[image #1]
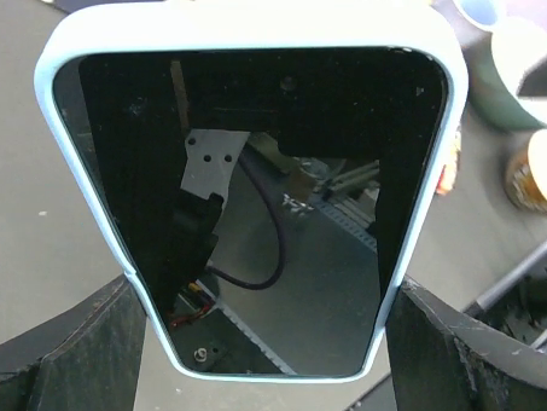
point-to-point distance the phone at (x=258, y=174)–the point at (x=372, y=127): 2.8 cm
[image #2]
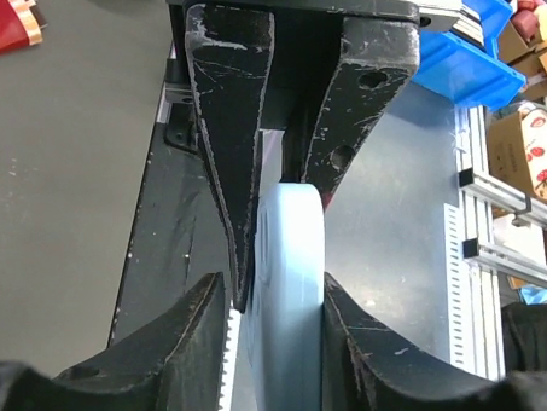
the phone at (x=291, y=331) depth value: 11.4 cm
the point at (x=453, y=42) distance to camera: 70.2 cm
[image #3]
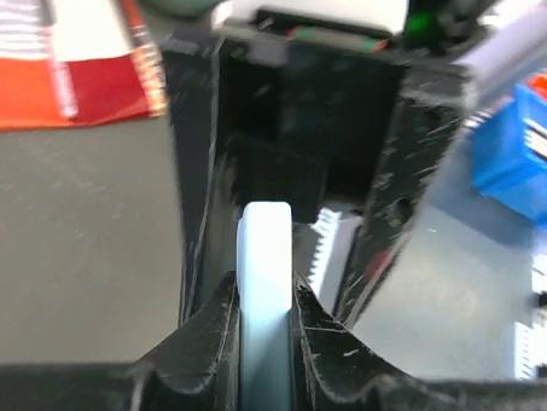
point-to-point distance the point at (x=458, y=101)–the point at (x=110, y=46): 50.1 cm
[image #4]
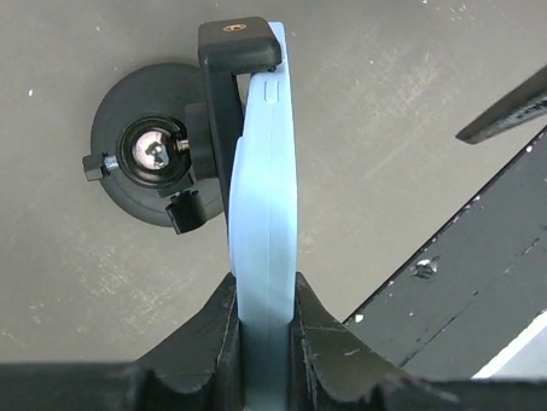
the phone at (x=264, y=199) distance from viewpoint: 9.3 cm
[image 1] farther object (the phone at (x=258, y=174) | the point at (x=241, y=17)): the phone at (x=258, y=174)
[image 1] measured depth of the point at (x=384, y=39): 7.1 cm
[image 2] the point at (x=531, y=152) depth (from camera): 227.5 cm
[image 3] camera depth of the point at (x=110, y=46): 54.8 cm
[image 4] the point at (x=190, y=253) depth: 35.4 cm
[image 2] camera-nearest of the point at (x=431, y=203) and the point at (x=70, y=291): the point at (x=70, y=291)
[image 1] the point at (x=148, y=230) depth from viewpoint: 11.4 cm
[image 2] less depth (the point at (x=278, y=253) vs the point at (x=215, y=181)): the point at (x=278, y=253)
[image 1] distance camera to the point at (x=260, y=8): 7.5 cm
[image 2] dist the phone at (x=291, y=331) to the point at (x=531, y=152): 250.0 cm
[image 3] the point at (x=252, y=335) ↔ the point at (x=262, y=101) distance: 9.7 cm
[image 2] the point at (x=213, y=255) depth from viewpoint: 49.6 cm
